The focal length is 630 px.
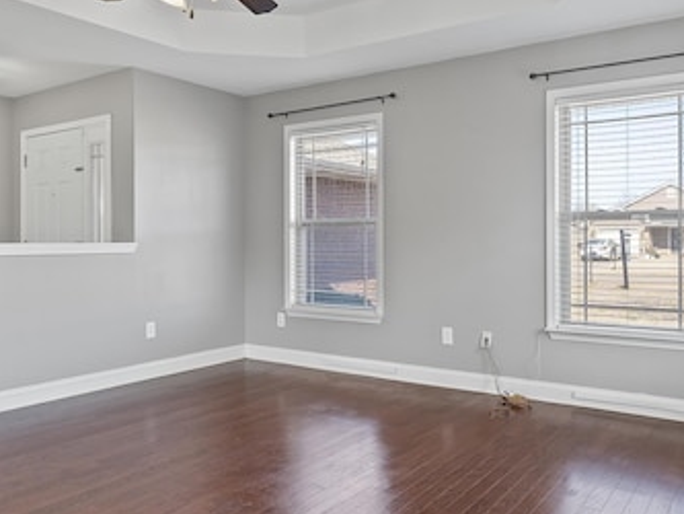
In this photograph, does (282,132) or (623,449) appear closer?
(623,449)

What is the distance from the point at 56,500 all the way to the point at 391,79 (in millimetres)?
3843

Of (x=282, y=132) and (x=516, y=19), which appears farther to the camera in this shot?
(x=282, y=132)

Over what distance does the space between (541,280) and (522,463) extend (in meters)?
1.56

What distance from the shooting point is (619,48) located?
4.12 meters

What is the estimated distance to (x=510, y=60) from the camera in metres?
4.58

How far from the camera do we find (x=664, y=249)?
4.01 metres

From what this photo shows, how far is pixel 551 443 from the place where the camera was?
142 inches

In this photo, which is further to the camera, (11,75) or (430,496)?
(11,75)

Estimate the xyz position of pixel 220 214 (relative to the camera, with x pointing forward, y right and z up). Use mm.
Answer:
(5993, -1144, 405)

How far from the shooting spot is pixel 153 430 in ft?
12.9

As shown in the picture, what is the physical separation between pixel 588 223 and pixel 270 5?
2562 mm

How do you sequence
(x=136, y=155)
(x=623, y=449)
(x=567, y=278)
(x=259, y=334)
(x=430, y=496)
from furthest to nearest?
(x=259, y=334), (x=136, y=155), (x=567, y=278), (x=623, y=449), (x=430, y=496)

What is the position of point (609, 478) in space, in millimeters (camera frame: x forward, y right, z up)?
(3078, 1305, -1074)

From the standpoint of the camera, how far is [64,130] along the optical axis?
19.2 ft

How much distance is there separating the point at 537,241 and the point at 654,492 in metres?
1.98

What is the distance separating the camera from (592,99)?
423cm

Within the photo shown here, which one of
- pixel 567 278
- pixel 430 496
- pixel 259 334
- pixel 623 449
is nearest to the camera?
pixel 430 496

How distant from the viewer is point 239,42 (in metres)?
4.80

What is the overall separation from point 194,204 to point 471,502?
12.5 ft

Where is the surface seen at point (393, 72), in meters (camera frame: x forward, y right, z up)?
(5.18, 0.43, 1.53)

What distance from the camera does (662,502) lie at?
2790mm

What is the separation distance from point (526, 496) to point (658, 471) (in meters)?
0.78
